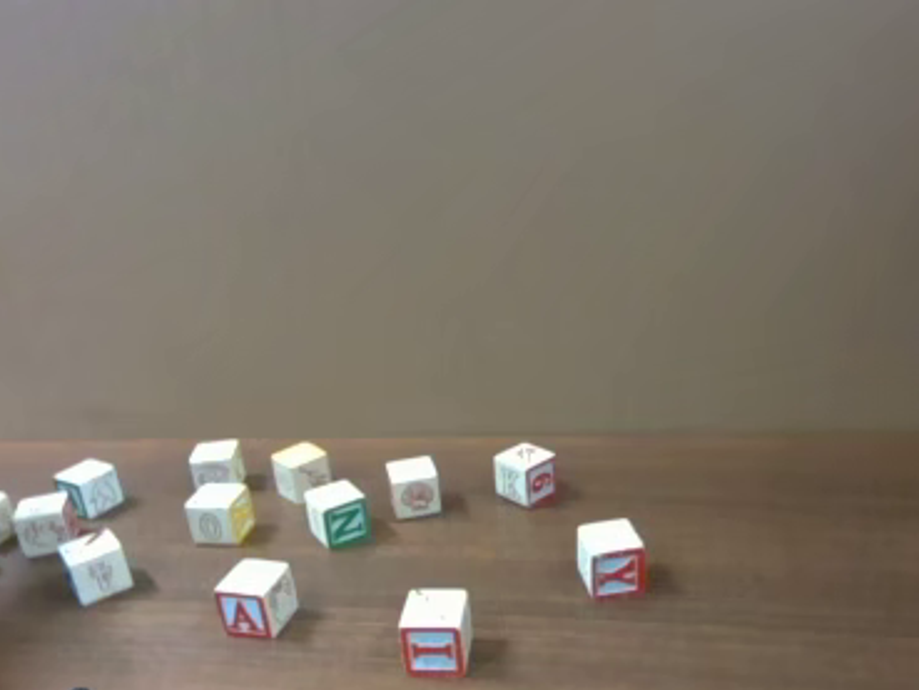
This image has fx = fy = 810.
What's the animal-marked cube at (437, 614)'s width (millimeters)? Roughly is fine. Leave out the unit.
34
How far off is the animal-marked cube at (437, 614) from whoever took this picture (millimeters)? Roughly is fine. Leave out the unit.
382
